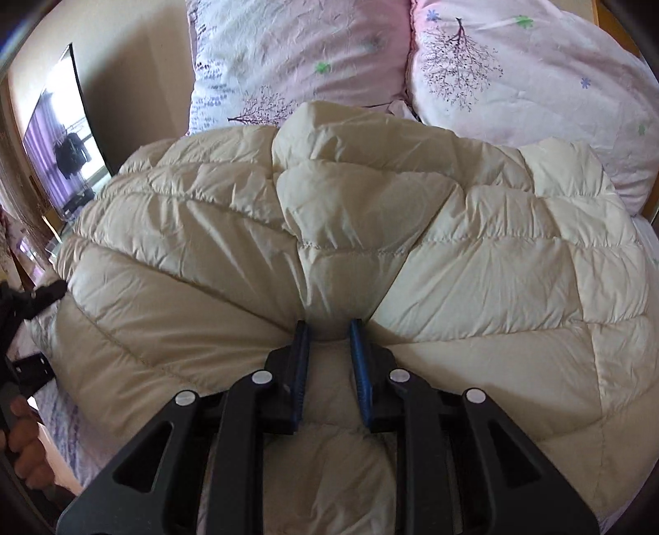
Measured from the camera, the spot at (399, 290) is eleven centimetres away.
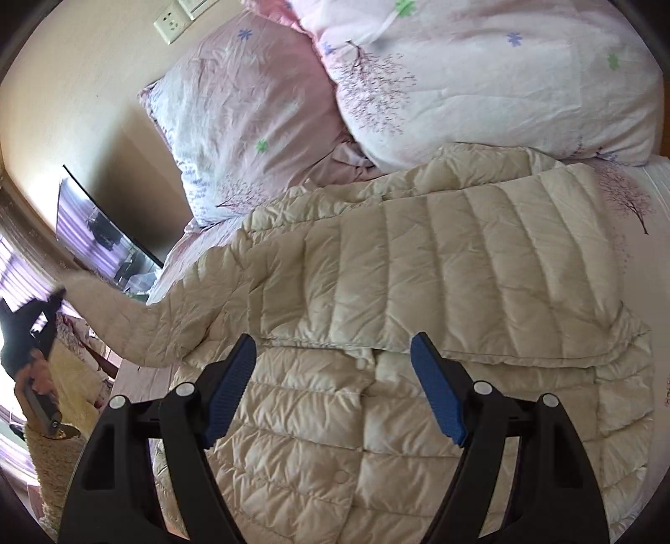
Measured from the camera, the spot at (508, 361) is fourteen centimetres away.
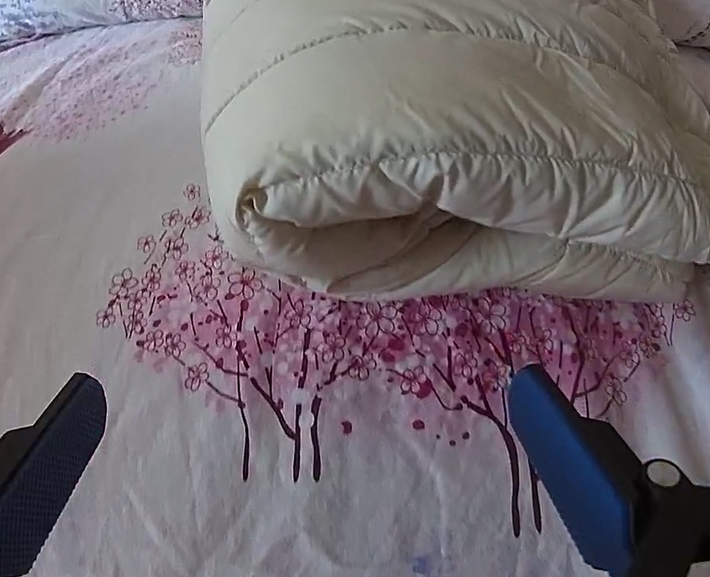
Measured from the camera, the spot at (665, 290) is eighteen centimetres away.
